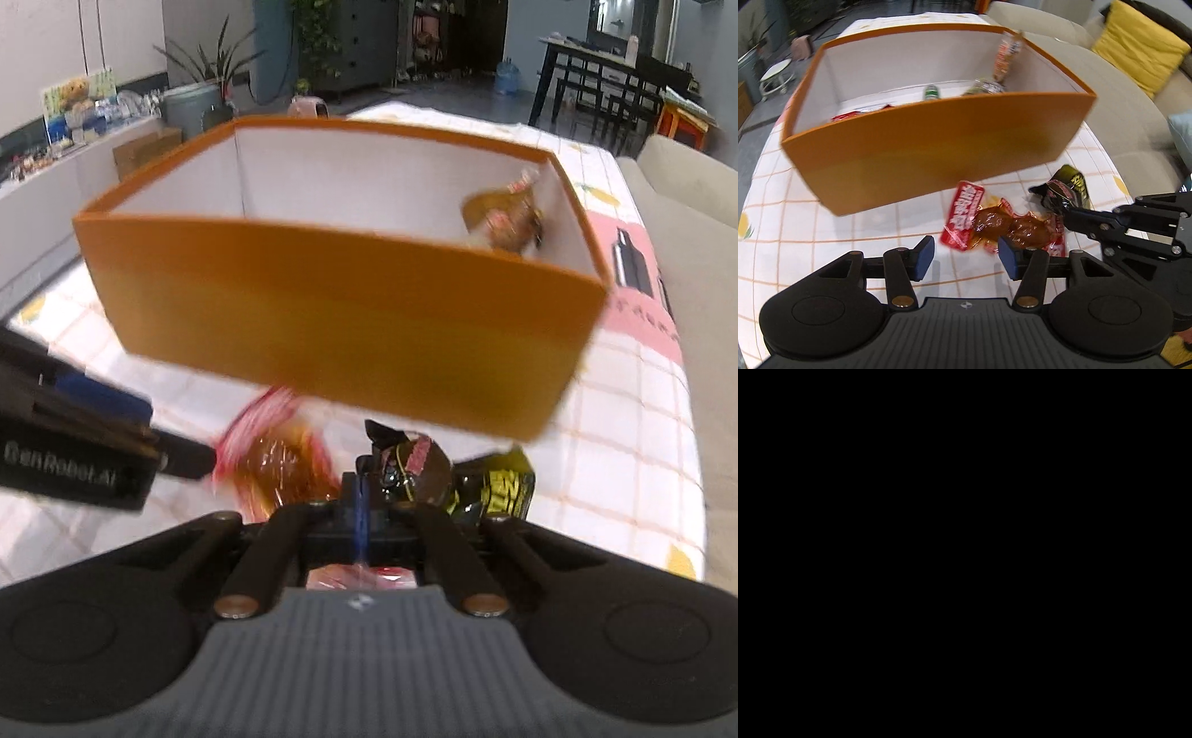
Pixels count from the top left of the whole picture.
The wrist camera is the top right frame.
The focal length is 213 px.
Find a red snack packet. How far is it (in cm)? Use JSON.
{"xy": [965, 216], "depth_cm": 20.1}
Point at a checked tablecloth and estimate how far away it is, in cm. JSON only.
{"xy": [823, 227], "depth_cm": 18.3}
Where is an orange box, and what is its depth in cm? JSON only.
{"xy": [923, 147], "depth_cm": 15.8}
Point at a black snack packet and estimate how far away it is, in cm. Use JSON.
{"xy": [1064, 190], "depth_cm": 17.4}
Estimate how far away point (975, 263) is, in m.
0.190
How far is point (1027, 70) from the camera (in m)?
0.277
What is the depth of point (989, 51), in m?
0.308
